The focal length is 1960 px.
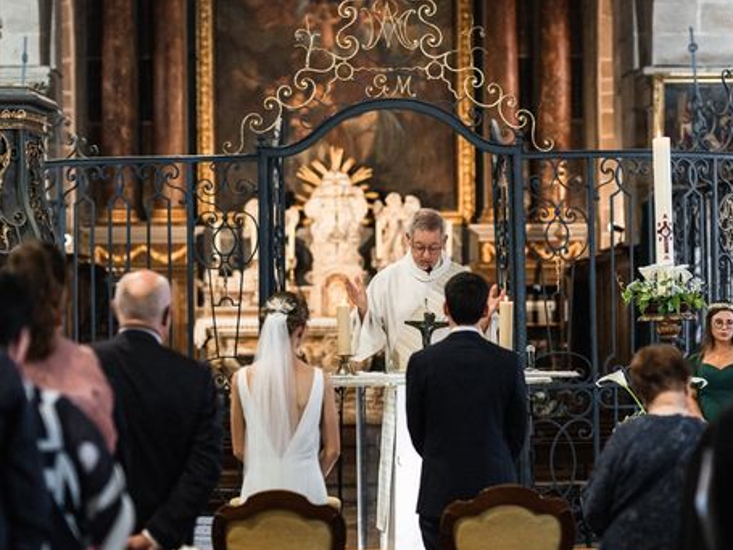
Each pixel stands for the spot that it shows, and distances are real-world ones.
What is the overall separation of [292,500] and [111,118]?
13732 mm

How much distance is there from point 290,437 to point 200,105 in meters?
12.4

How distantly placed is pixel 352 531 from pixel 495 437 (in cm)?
467

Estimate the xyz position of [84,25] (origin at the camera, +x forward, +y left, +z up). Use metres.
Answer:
(20.71, 2.98, 2.64)

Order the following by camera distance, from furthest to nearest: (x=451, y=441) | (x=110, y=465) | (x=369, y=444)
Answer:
(x=369, y=444) > (x=451, y=441) > (x=110, y=465)

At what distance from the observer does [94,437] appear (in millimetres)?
4879

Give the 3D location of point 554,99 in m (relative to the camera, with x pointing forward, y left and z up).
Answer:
(20.55, -1.98, 1.85)

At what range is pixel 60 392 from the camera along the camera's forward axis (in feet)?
16.6

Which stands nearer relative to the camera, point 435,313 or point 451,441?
point 451,441

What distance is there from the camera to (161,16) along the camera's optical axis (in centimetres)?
2036

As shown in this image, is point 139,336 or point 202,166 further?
point 202,166

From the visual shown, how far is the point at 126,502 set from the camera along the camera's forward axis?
16.0 ft

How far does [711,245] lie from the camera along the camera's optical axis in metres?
11.4

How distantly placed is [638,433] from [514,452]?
89.0 inches

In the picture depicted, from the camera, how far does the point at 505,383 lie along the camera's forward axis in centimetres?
764

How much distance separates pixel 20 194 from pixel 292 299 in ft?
6.23

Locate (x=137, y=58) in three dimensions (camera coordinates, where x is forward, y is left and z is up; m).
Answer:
(20.59, 2.40, 2.27)

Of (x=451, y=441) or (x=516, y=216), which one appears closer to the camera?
(x=451, y=441)

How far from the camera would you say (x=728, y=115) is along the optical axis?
11.9 metres

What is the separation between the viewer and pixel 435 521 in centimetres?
777

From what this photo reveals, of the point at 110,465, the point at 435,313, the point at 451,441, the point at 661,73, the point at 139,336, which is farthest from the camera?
the point at 661,73

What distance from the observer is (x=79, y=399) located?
5239mm

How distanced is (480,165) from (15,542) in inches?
635
